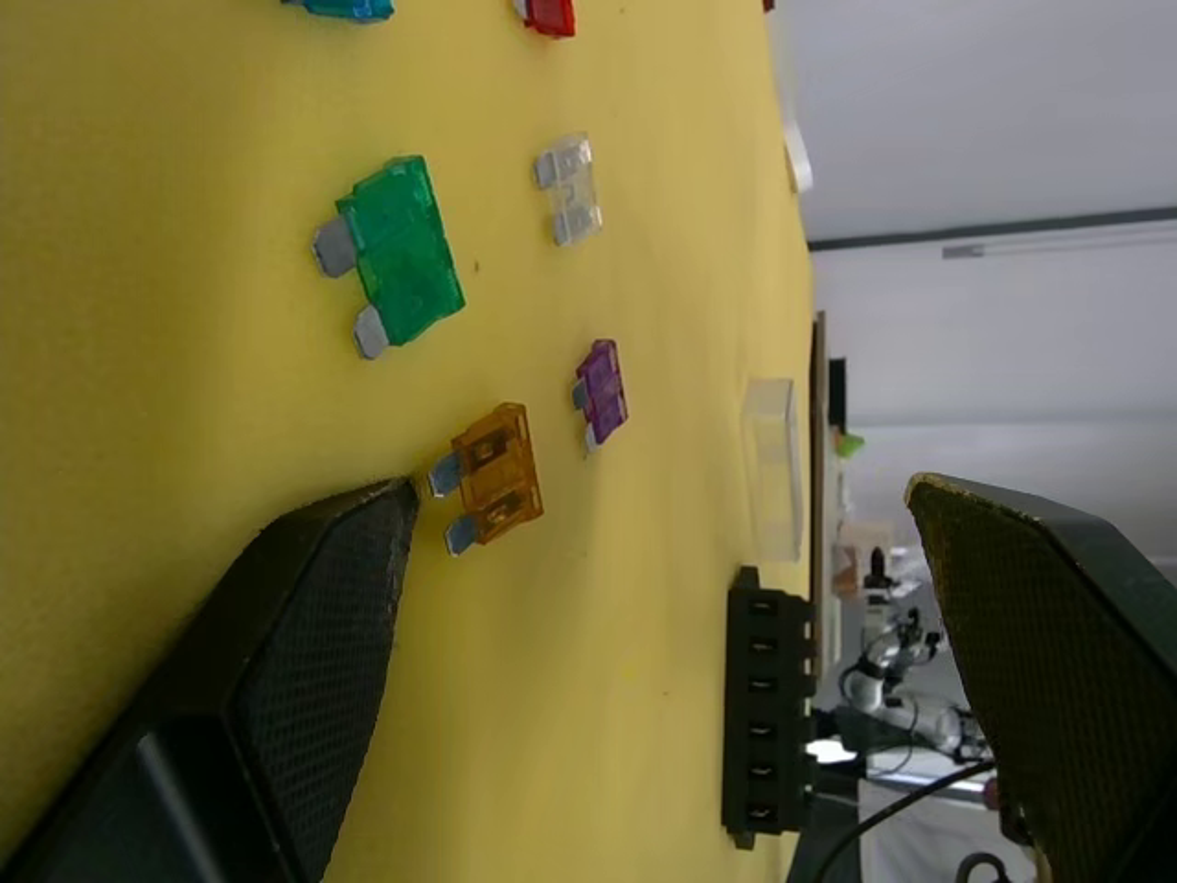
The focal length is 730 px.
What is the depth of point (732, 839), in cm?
27.1
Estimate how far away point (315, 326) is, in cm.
7.8
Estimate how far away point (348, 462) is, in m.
0.083
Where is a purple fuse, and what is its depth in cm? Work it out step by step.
Pixel: (598, 394)
Edges: (590, 349), (606, 438)
Size in pixels = sqrt((606 - 590)^2 + (438 - 349)^2) = 90 px
Physical size: about 1.9 cm
Distance = focal length * physical size / size in pixels = 730 * 1.9 / 90 = 15.4 cm
